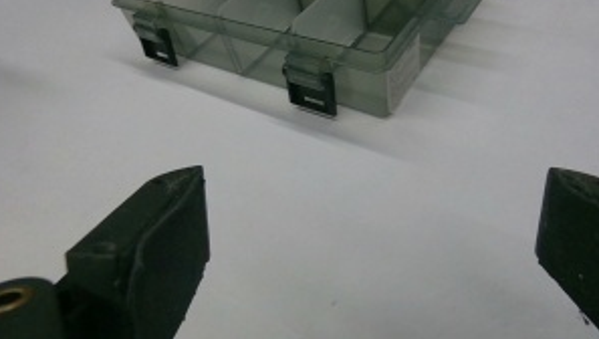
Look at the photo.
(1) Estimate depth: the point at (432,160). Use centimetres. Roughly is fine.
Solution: Its depth is about 19 centimetres.
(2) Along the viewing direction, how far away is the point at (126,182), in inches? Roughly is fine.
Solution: The point at (126,182) sits about 9 inches away.
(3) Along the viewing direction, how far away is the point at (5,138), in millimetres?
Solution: About 273 millimetres.
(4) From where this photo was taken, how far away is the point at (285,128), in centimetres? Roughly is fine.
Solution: It's roughly 23 centimetres from the lens.
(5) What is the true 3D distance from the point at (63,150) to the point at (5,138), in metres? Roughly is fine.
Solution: About 0.05 metres apart.
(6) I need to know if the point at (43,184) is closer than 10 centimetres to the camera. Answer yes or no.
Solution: No.
